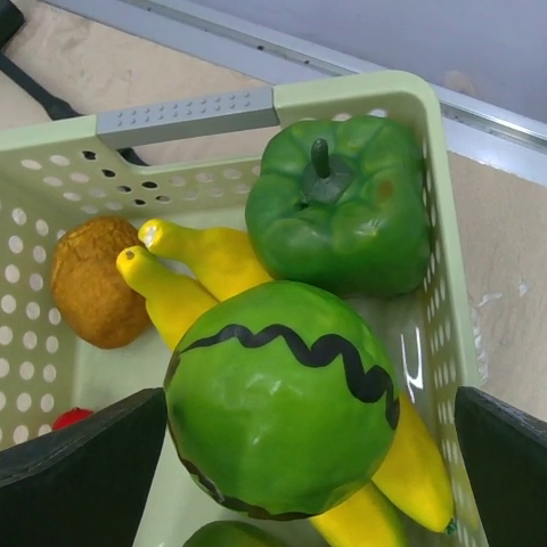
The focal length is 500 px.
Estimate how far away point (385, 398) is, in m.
0.158
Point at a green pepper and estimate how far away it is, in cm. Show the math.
Position in the image: (341, 205)
Endpoints: (245, 206), (426, 206)
Size in pixels = 426 - 245 = 181 px
Actual size: about 6.9 cm
Depth = focal length * actual size / size in pixels = 500 * 6.9 / 181 = 19.1 cm
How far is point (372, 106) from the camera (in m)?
0.203
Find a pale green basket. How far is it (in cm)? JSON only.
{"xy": [187, 114], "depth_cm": 20.6}
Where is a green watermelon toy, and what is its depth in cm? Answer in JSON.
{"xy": [284, 399], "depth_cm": 13.9}
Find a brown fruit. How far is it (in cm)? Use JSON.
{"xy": [97, 285], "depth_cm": 23.3}
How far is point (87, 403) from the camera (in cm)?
26.3
